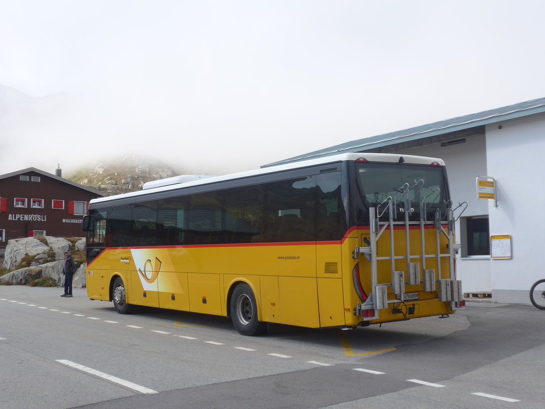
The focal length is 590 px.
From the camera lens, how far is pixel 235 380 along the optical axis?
7328 millimetres

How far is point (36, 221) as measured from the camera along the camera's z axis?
58625 mm

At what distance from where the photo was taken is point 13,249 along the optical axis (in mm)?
38594

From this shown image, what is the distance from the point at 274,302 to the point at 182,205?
150 inches

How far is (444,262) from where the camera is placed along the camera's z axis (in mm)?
10430

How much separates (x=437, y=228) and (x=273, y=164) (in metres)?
14.9

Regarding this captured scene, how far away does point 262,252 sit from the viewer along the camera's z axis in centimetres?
1088

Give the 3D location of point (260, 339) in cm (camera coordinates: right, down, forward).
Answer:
(-22, 251, 1099)

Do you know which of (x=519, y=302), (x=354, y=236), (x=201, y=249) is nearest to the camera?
(x=354, y=236)

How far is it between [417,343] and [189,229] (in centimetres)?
550

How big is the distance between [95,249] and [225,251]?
23.1ft

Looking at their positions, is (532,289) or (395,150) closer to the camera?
(532,289)

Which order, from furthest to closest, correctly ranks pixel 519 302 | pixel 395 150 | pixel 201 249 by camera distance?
pixel 395 150 → pixel 519 302 → pixel 201 249

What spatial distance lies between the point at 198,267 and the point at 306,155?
522 inches

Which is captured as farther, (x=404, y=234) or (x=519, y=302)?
(x=519, y=302)

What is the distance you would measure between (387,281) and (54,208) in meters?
55.9

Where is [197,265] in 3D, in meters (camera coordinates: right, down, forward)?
(-1.62, 1.31, 12.76)

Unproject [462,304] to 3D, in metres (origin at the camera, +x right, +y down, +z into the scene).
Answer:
(3.36, 1.77, 10.44)

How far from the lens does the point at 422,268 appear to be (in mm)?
10000

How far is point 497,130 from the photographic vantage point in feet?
53.2

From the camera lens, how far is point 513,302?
51.9 ft

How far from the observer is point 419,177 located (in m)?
10.3
